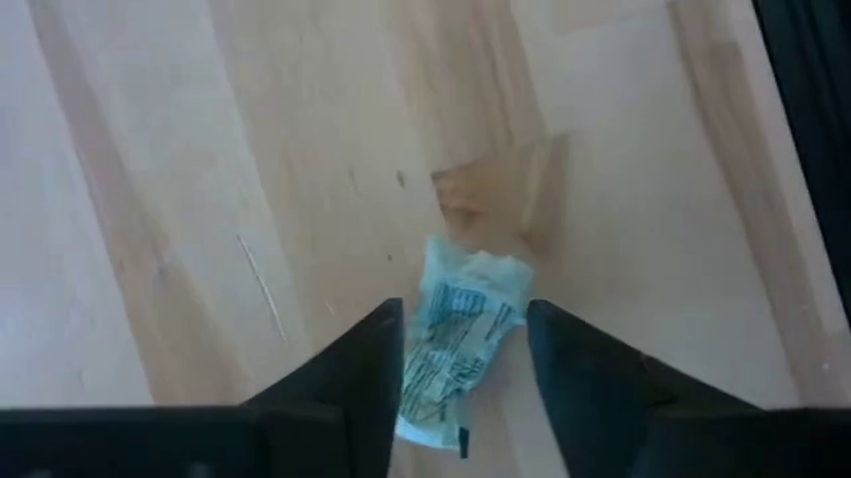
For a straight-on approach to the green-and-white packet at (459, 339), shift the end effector 0.3 centimetres left and 0.2 centimetres down.
